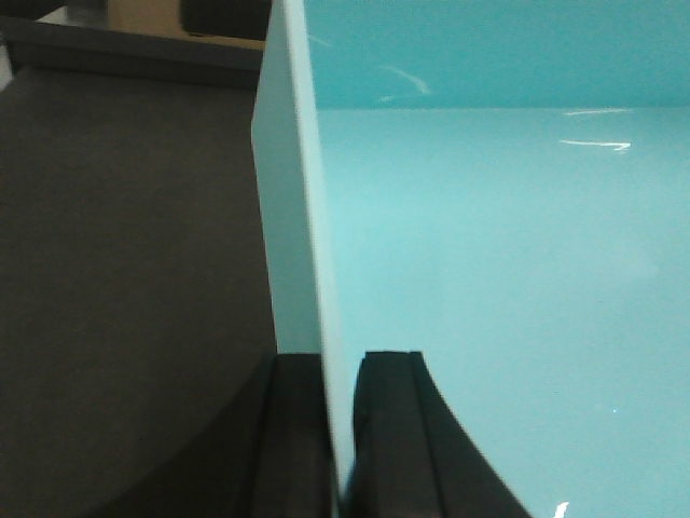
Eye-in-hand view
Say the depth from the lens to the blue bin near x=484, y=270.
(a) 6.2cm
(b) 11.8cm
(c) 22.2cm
c
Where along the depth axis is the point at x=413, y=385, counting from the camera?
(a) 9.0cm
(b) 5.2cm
a
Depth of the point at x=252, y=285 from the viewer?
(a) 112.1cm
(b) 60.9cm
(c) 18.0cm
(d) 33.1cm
b
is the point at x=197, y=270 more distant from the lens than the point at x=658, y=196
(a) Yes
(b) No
a
